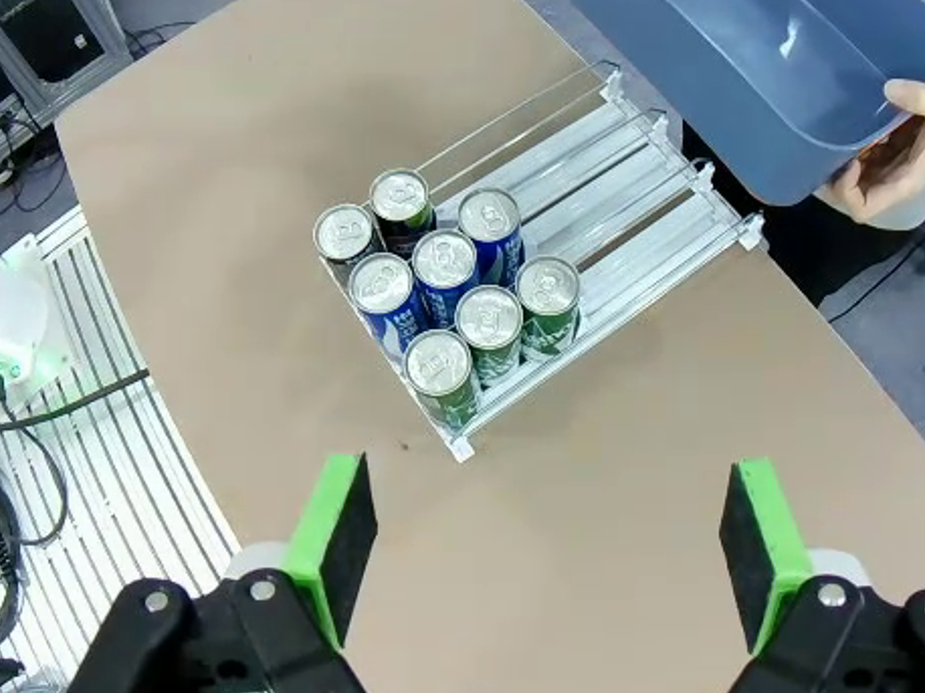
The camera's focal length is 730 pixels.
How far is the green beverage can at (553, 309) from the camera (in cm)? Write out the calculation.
True span ~ 4.2 cm
Opposite edges: (524, 309), (578, 309)
Span in the image = 578 - 524 = 54 px
Depth = focal length * true span / span in the image = 730 * 4.2 / 54 = 56.8 cm
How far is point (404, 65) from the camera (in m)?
0.825
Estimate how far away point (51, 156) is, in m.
1.760
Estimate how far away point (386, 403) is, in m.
0.671
